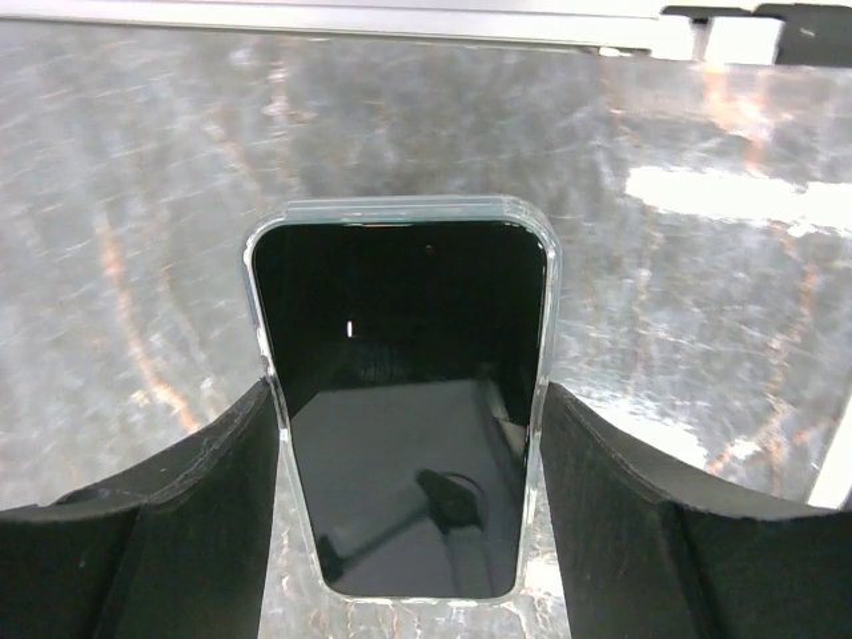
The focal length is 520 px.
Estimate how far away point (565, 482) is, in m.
0.110
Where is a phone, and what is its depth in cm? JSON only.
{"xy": [401, 322], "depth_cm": 12.8}
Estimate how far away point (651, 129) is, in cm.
18.2
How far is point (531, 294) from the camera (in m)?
0.122
